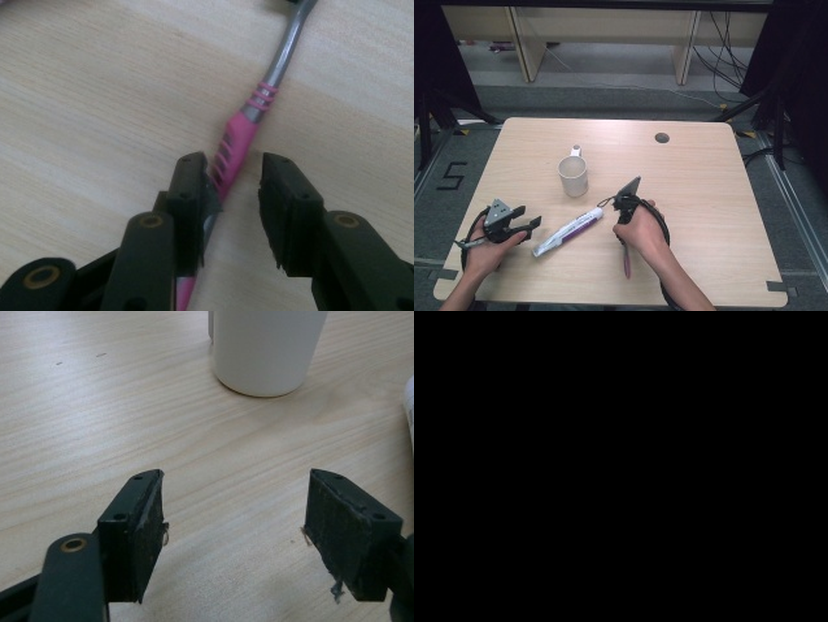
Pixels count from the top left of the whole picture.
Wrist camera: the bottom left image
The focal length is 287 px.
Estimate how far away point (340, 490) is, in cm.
8.1
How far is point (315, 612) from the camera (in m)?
0.102
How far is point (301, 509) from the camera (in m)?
0.133
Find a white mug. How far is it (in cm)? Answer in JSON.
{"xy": [266, 351], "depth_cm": 17.0}
